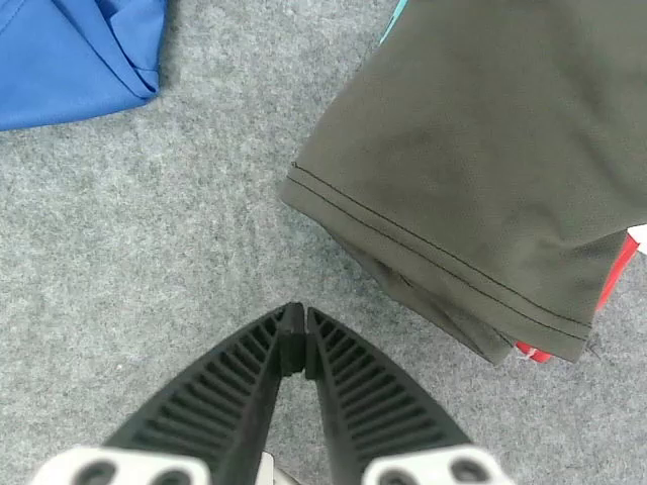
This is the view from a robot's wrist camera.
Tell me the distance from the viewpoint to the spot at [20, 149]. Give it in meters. 0.242 m
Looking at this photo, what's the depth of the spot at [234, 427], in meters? 0.088 m
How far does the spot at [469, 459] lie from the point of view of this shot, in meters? 0.075 m
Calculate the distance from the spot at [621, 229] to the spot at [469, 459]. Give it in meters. 0.177 m
